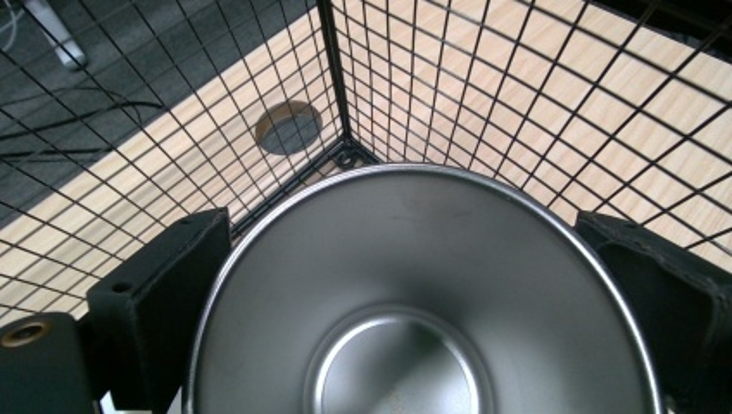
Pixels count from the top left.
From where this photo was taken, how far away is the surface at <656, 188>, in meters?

0.23 m.

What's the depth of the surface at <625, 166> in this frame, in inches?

9 in.

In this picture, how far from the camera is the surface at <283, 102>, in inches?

11 in.

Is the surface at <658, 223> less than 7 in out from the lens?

No.

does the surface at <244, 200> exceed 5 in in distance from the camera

Yes.

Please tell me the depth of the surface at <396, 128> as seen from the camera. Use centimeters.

27 cm.

